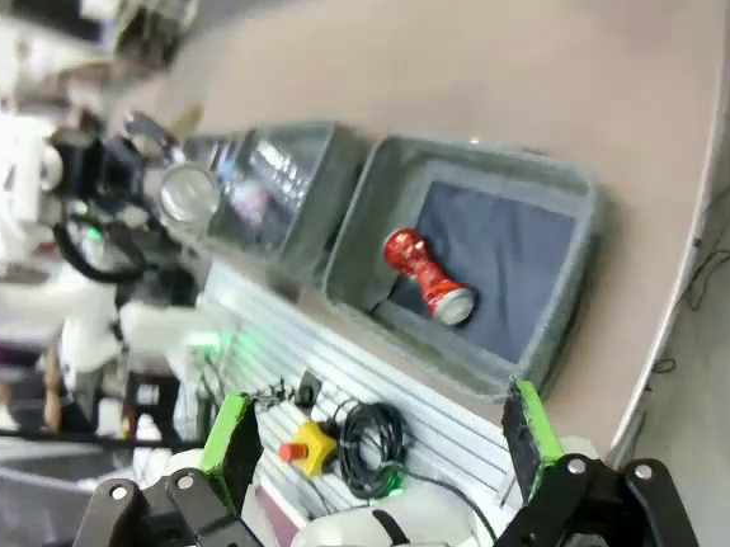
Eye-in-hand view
Between the basket at 349,231 and the red can at 423,270, how far is it? No need to be exact.
Answer:
108 millimetres
Between the spot at pixel 252,235 and the spot at pixel 315,499, how far is it? No need to be exact.
Answer:
516 millimetres
Between the spot at pixel 717,222 and the spot at pixel 720,481, how far is it? No need to be exact.
Answer:
665 millimetres
Between the spot at pixel 69,301 and the spot at pixel 79,10, how far is it? No need to be exact.
Answer:
4675 millimetres
